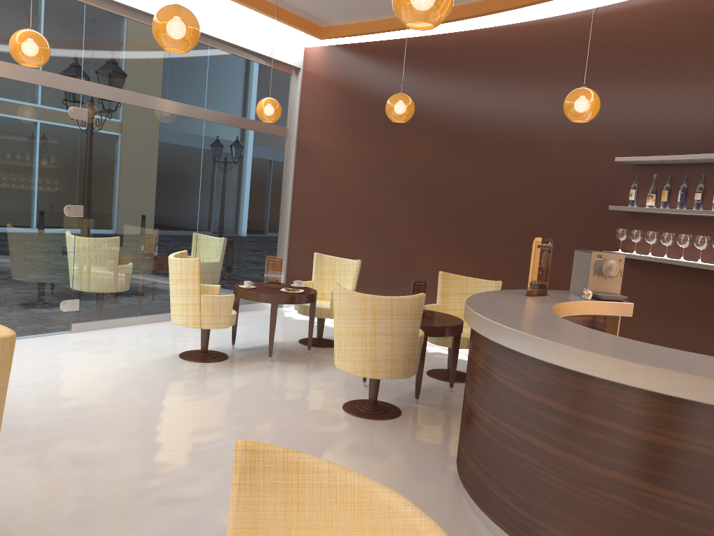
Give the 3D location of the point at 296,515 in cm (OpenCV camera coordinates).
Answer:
(-15, 61, 152)

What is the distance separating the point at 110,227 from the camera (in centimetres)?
682

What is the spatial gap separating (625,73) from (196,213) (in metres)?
5.09

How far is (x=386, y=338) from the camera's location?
4568 millimetres

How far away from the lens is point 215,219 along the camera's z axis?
8.05 metres

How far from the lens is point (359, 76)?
8.36 meters

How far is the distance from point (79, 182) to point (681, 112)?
5.85 m

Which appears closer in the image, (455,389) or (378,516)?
(378,516)

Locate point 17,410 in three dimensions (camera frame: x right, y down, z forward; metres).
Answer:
(-2.36, 0.99, 4.31)

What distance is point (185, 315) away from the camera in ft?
19.0

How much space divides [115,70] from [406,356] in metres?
4.51

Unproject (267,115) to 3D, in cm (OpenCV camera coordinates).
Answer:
(-104, -176, 715)

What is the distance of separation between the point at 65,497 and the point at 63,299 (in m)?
3.75

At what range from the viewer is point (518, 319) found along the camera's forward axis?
10.7 feet

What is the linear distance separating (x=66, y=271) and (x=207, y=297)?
1.82m

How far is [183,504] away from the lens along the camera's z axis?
3.22 metres

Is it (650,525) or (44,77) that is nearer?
(650,525)

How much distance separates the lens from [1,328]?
2.58 metres

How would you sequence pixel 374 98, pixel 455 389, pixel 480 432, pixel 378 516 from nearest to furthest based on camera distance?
pixel 378 516
pixel 480 432
pixel 455 389
pixel 374 98

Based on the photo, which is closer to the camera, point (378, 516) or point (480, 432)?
point (378, 516)

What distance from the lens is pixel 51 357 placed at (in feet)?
18.5

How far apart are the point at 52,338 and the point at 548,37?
6.07 meters

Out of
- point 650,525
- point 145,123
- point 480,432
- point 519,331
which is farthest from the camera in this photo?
point 145,123
